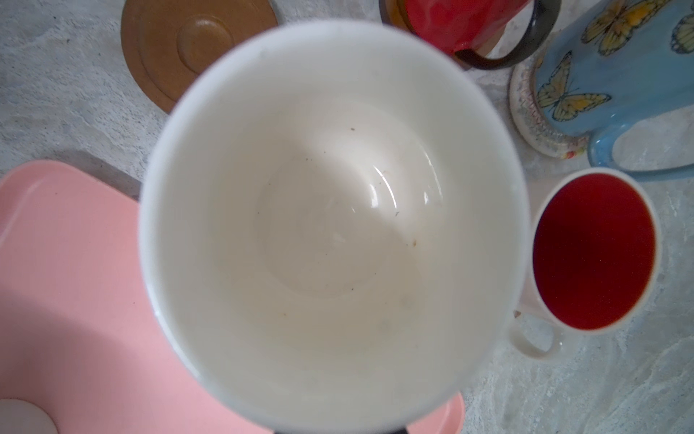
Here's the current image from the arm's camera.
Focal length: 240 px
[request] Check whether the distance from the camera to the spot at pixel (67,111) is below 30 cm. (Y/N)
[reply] Y
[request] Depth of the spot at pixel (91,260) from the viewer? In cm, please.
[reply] 18
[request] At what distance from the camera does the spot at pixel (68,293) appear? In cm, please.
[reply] 18
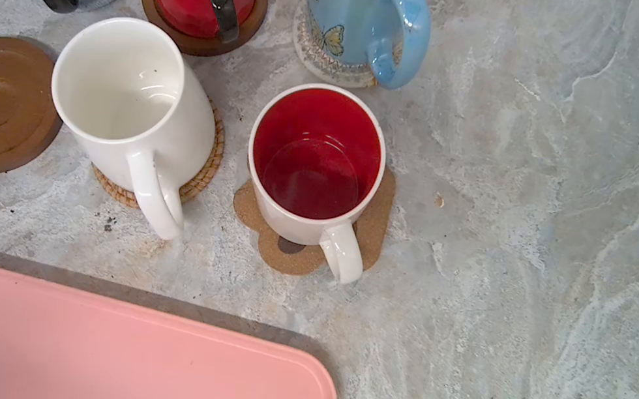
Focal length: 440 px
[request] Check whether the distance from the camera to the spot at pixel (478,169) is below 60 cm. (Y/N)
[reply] Y
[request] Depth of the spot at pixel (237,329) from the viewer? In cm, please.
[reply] 32
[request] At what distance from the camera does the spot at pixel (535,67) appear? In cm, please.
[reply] 40
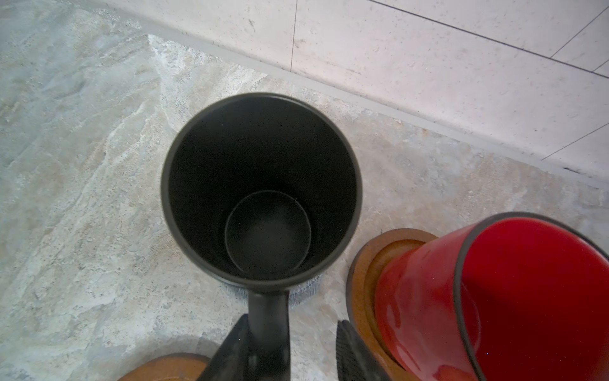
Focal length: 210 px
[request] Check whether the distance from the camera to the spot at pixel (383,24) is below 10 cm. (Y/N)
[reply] N
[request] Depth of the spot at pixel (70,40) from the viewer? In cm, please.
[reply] 24
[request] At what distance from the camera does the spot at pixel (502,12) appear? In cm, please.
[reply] 18
